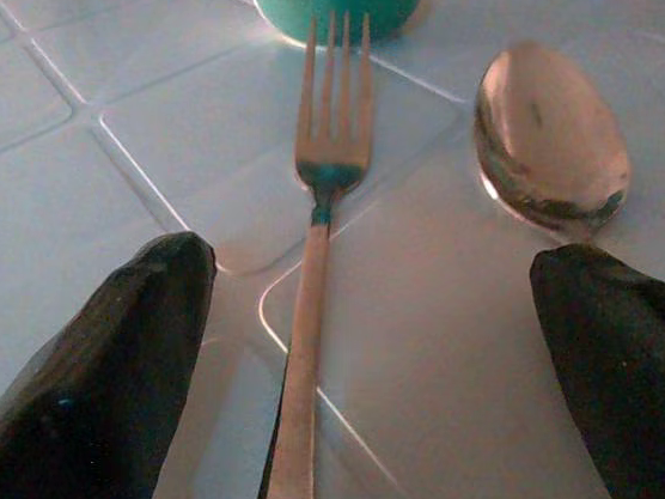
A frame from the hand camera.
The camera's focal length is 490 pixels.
1. How far off is pixel (300, 458) from whoever took this picture? No need to be exact. Tell me briefly.
9 cm or so.
2. From the camera, how far is pixel (461, 142)? No need to be exact. Tell me briefly.
Roughly 15 cm.
3. Looking at this photo, is pixel (441, 81) farther from the camera than pixel (477, 135)?
yes
4. Guess how far pixel (61, 230) is from the lens. No need to be exact. Tell me briefly.
Roughly 13 cm.
5. How far off is pixel (597, 225) from whoever took this picture? No need to be exact. Tell me briefly.
12 cm or so.
6. How far off is pixel (201, 148) from whoever took this picture? No need to be exact. Answer in a sentence.
I'd say 15 cm.
7. Based on this photo, what's the distance between pixel (61, 230) and pixel (597, 225)? No need to be exact. Tell me briefly.
14 cm
